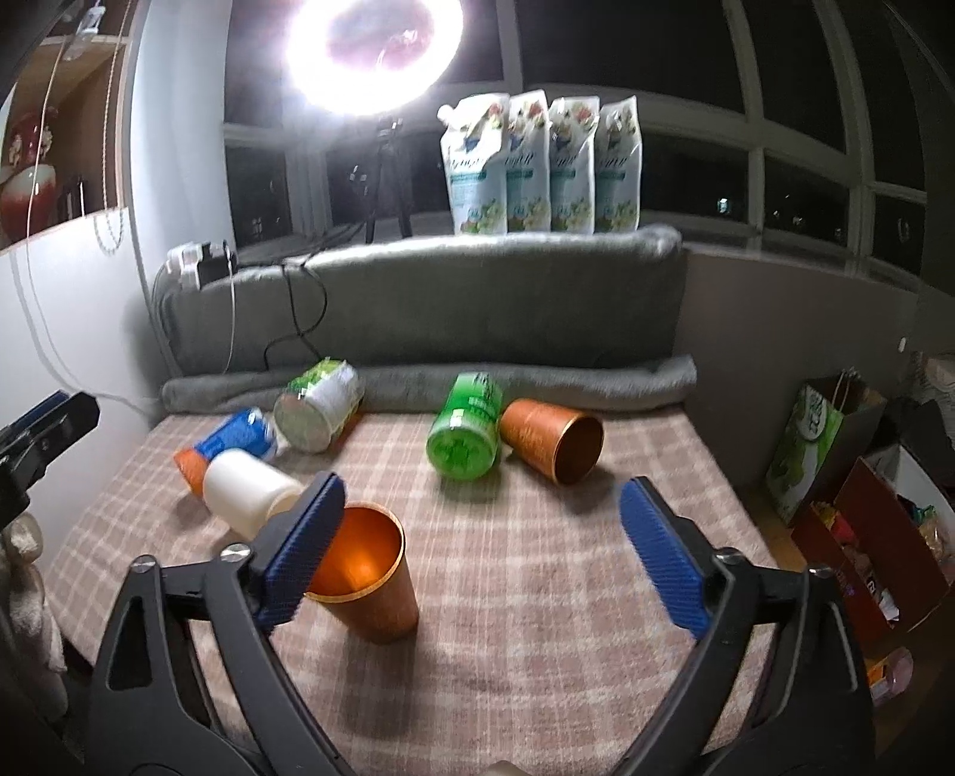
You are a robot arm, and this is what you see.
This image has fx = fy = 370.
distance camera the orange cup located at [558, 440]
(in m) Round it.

Around 0.29 meters

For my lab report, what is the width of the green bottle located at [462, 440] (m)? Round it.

Around 0.06 meters

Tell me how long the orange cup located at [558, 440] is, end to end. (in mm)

Around 102 millimeters

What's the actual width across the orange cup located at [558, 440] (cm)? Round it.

Around 6 centimeters

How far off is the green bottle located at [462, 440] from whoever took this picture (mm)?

Around 325 millimeters

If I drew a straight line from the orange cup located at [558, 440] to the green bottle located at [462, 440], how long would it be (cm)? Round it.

Around 9 centimeters

